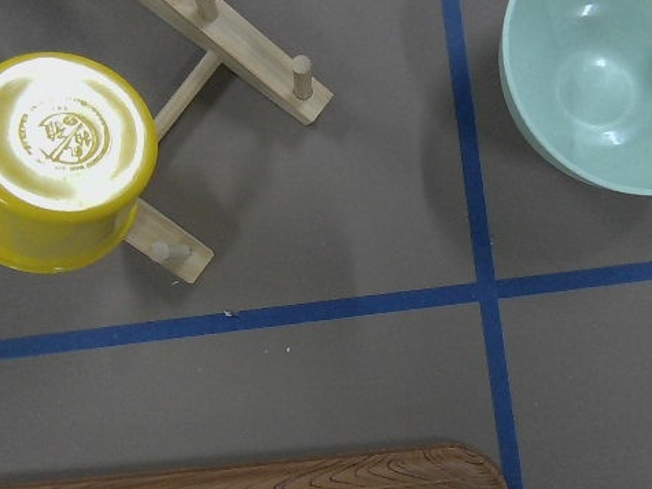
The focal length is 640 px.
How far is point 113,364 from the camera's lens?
0.335 metres

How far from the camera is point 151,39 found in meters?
0.337

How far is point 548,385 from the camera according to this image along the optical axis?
0.336 m

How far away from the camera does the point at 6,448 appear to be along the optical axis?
0.333 meters

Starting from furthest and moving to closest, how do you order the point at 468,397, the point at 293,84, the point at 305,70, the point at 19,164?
the point at 468,397, the point at 293,84, the point at 305,70, the point at 19,164

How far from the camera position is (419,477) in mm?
321

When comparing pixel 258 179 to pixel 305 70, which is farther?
pixel 258 179

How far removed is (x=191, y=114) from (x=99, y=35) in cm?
6.4

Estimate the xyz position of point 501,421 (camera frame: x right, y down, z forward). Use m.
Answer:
(0.092, 0.093, 0.335)

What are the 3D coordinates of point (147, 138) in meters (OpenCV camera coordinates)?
(-0.068, -0.041, 0.245)

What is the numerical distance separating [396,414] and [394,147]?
0.140m

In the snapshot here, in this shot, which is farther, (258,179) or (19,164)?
(258,179)

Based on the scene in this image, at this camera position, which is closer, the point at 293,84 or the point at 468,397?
the point at 293,84

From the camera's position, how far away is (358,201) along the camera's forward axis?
1.108ft

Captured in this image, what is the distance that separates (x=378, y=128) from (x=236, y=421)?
16.9 cm

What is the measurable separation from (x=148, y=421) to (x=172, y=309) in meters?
0.057

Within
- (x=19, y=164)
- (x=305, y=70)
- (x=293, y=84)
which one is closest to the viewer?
(x=19, y=164)

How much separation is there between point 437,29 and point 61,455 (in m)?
0.295

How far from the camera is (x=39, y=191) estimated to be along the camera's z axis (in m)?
0.224

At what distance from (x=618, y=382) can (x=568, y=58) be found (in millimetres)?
174

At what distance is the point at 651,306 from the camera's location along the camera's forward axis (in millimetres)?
337

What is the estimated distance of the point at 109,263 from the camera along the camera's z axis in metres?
0.336

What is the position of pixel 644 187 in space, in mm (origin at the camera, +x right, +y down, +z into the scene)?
(145, -26, 282)
